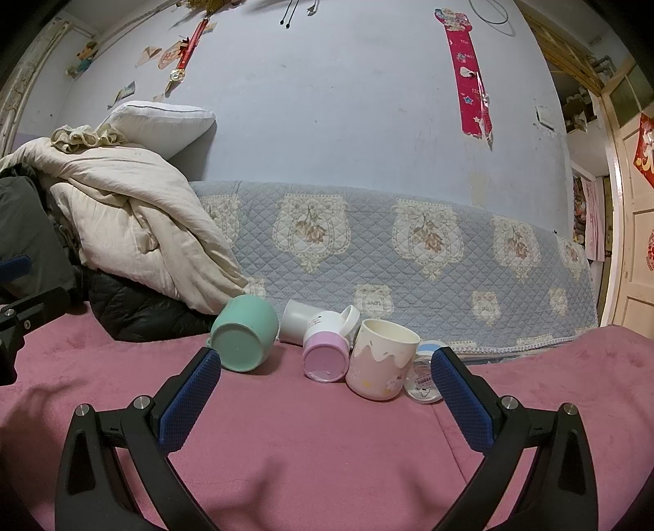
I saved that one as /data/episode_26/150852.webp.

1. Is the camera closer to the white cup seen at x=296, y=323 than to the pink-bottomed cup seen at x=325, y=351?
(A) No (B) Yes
(A) No
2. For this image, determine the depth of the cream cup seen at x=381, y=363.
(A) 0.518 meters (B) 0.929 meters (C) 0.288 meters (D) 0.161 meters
(C) 0.288 meters
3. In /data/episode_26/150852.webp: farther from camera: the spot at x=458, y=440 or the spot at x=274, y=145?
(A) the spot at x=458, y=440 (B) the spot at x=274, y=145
(B) the spot at x=274, y=145
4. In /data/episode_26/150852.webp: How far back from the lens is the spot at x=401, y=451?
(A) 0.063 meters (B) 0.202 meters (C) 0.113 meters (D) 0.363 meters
(B) 0.202 meters
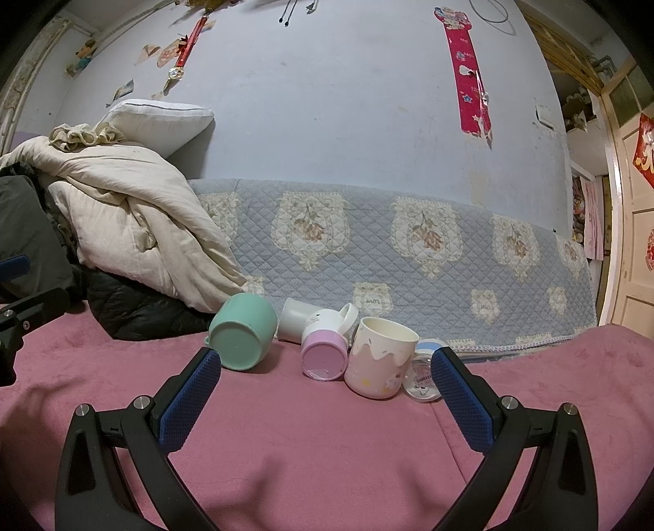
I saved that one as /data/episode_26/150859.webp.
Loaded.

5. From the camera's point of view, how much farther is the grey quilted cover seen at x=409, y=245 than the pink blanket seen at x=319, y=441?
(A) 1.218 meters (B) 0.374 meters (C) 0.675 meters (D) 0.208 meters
(B) 0.374 meters
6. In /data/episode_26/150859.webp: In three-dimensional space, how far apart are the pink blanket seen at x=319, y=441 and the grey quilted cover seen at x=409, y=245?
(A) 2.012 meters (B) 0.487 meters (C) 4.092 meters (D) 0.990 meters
(B) 0.487 meters
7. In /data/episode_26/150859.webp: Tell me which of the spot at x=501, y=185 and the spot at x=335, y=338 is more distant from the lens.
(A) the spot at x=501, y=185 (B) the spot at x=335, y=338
(A) the spot at x=501, y=185
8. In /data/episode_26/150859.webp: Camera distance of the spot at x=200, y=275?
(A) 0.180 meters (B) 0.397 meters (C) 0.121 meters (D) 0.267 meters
(B) 0.397 meters
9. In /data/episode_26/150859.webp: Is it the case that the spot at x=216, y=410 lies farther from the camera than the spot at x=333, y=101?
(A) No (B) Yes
(A) No
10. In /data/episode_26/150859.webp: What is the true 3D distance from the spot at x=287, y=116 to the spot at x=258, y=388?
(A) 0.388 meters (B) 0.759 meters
(B) 0.759 meters
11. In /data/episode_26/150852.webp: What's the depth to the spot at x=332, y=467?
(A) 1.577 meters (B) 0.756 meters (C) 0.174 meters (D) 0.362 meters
(C) 0.174 meters
